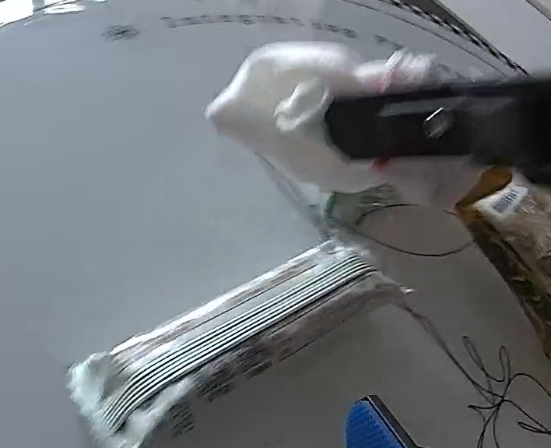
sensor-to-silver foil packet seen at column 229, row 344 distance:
16.3 cm
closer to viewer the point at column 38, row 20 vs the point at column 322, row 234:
The point at column 322, row 234
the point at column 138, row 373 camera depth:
15.9 cm
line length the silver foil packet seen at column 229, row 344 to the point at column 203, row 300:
4.2 cm
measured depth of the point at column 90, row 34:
31.0 cm
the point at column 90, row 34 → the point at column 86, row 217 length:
17.2 cm
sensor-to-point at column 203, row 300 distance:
20.1 cm
